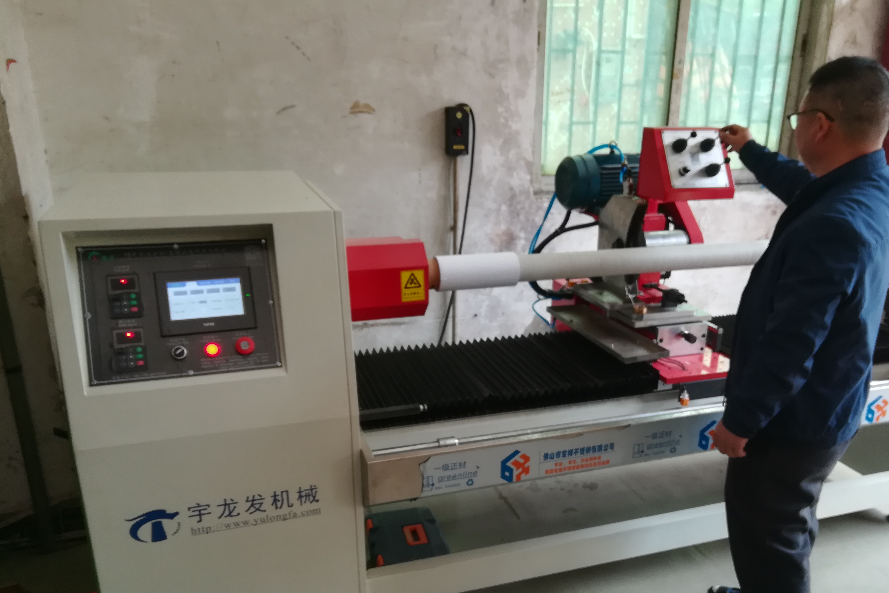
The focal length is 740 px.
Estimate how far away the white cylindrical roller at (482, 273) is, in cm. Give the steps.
Edge pixels: (438, 273), (520, 267)
True span ~ 23.2 cm
Span in pixels = sqrt((520 - 438)**2 + (273 - 267)**2) = 82 px
Distance from the camera = focal length * true span / span in pixels = 740 * 23.2 / 82 = 209.4 cm
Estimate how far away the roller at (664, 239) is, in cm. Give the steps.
Edge pixels: (644, 239), (688, 236)
True span ~ 14.2 cm
Span in pixels = sqrt((688 - 644)**2 + (239 - 236)**2) = 44 px
Distance from the camera = focal length * true span / span in pixels = 740 * 14.2 / 44 = 238.8 cm
